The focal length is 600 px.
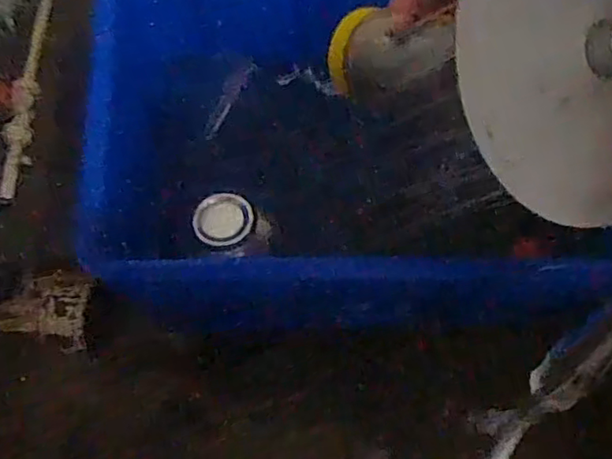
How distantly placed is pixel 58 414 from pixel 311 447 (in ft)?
0.857

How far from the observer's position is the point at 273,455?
629mm

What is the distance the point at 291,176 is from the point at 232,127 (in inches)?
3.22

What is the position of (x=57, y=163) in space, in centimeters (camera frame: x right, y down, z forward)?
(-31.7, -8.4, 78.0)

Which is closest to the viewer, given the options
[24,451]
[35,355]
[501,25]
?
[501,25]

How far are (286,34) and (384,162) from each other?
0.169 meters

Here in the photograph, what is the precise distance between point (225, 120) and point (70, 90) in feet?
1.090

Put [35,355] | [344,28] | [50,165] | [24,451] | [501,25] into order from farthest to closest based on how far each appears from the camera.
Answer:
[50,165] → [35,355] → [24,451] → [344,28] → [501,25]

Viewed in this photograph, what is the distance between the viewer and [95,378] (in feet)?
2.145

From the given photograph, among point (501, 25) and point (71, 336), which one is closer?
point (501, 25)

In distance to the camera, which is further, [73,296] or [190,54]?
[73,296]

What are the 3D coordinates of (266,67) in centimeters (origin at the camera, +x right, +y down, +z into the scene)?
(-4.1, -17.3, 64.2)

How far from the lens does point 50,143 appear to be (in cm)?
77.5

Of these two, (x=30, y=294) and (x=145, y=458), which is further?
(x=30, y=294)

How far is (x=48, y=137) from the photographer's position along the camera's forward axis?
785 millimetres

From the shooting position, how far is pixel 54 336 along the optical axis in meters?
0.668

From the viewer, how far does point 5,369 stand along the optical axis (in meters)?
0.634

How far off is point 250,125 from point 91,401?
0.335m

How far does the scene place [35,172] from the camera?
0.754 m

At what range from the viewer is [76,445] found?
1.984 feet

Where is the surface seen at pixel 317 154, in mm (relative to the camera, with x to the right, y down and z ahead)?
(13, -81, 652)

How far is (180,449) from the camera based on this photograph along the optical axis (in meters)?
0.619

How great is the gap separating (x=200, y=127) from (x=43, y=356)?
297 mm
